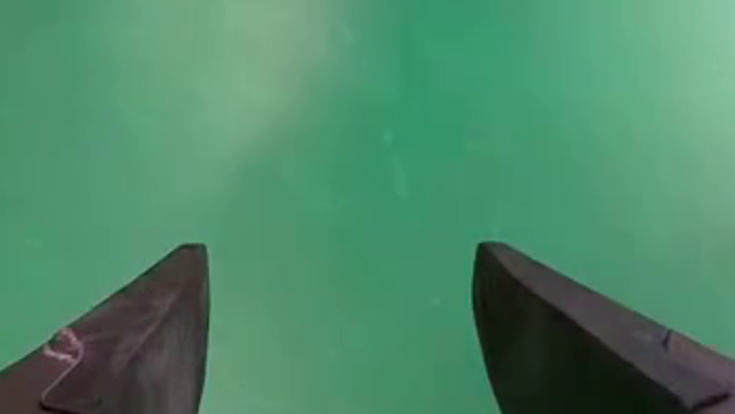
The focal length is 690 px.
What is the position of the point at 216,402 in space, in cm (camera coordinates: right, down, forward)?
(-5.1, 6.5, 23.0)

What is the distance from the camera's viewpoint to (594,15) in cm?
36.1

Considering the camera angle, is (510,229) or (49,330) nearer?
(49,330)

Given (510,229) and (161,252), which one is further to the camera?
(510,229)

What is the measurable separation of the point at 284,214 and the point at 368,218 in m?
0.034

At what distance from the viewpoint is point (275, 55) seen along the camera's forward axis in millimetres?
319

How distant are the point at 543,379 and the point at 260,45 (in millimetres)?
264

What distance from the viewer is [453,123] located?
12.19 inches

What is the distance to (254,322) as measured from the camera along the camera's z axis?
0.247 meters

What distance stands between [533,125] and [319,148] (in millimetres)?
97

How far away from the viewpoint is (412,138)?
0.302 m

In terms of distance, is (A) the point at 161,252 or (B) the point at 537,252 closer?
(A) the point at 161,252

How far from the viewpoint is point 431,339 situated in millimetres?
253

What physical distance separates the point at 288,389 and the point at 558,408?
0.163 meters

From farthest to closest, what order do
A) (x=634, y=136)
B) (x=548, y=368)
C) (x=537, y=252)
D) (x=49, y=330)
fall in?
(x=634, y=136) > (x=537, y=252) > (x=49, y=330) > (x=548, y=368)

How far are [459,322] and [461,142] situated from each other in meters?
0.084

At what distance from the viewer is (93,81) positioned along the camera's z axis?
0.298 metres

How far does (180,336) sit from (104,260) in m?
0.184

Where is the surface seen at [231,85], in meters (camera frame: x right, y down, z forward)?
(-0.062, -0.055, 0.306)

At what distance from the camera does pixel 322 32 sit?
13.05 inches

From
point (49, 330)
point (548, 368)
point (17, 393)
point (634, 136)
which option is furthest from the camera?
point (634, 136)

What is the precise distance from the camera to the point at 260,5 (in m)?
0.337

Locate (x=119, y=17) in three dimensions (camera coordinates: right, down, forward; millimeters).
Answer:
(-121, -92, 321)
